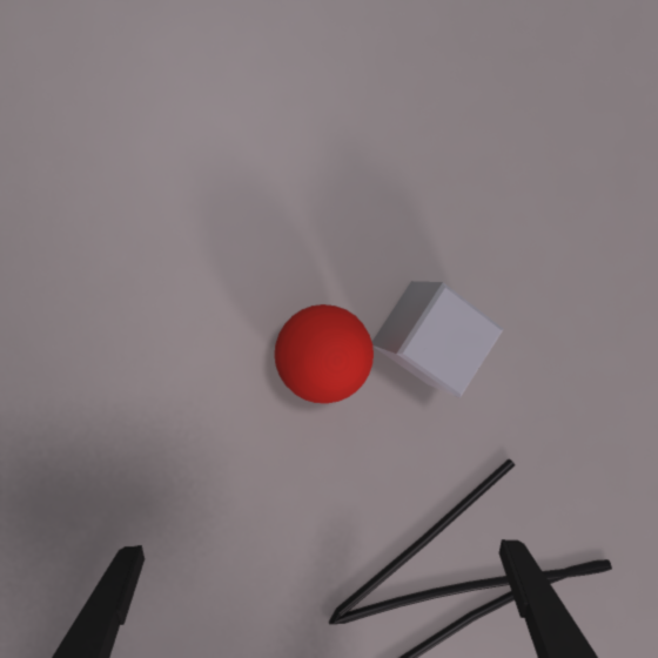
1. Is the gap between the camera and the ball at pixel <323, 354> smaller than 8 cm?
no
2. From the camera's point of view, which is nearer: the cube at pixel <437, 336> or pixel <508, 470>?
the cube at pixel <437, 336>
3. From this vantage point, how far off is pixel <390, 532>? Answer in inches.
about 9.6 in
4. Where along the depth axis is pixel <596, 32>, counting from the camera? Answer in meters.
about 0.247 m
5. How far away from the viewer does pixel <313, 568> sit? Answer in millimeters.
about 235 mm
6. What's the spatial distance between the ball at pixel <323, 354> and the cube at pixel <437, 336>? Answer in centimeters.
about 4.4 cm
